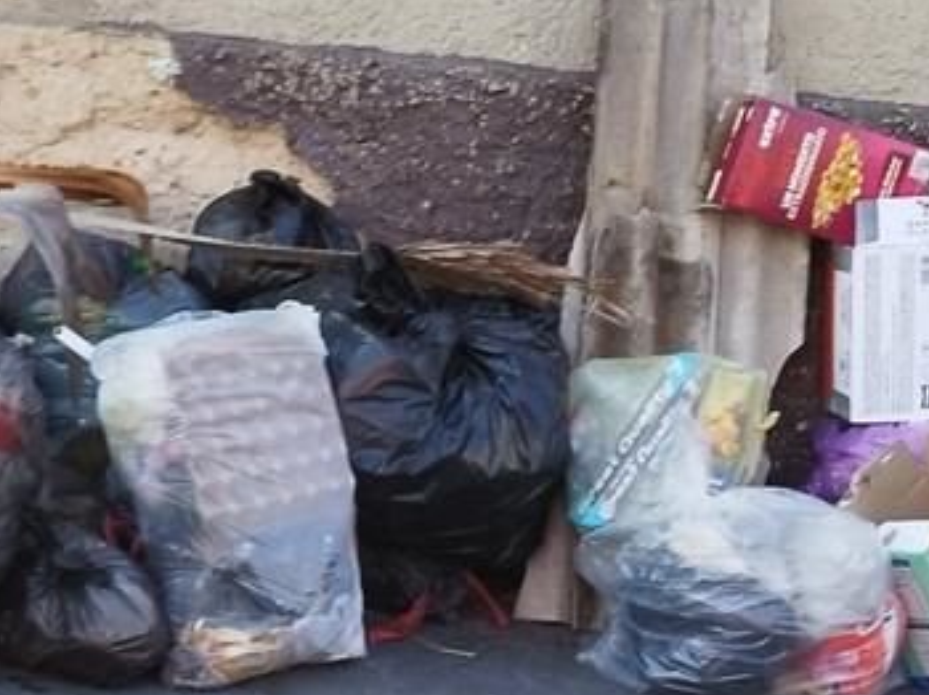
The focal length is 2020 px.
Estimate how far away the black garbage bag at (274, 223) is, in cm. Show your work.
Endpoints: (189, 248), (361, 247)
Physical size: about 33.9 cm
Size in the image = sqrt((361 - 189)^2 + (248 - 247)^2) = 172 px
Distance from the camera = focal length * physical size / size in the image = 2020 * 33.9 / 172 = 398.1 cm
